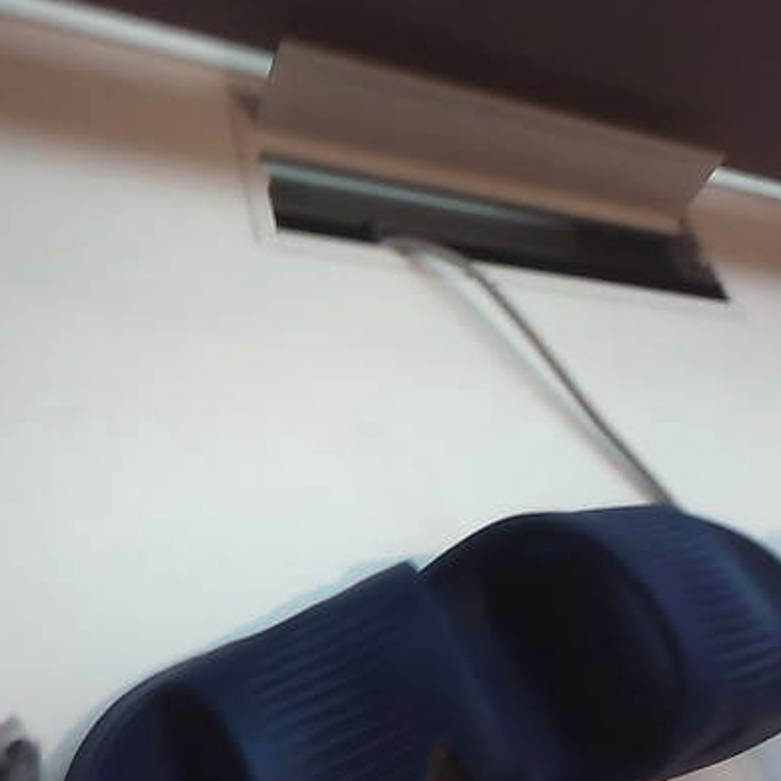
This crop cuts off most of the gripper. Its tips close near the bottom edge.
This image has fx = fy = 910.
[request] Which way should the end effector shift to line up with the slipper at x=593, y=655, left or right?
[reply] Right!
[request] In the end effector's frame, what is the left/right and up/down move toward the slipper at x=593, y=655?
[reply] The gripper should go 11.4 centimetres right and 17.3 centimetres down.
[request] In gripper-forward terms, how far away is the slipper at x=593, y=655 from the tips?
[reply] Estimated 19.7 centimetres.
